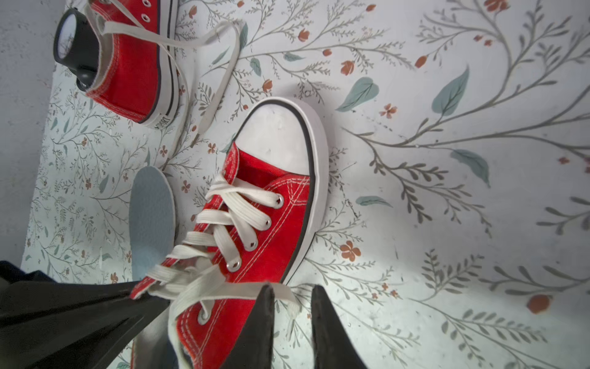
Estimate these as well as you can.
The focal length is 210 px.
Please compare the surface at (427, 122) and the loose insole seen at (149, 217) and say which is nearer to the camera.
surface at (427, 122)
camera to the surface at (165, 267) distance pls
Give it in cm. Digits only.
12.6
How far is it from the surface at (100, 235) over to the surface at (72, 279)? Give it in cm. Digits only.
10.5
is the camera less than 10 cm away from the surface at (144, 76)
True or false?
False.
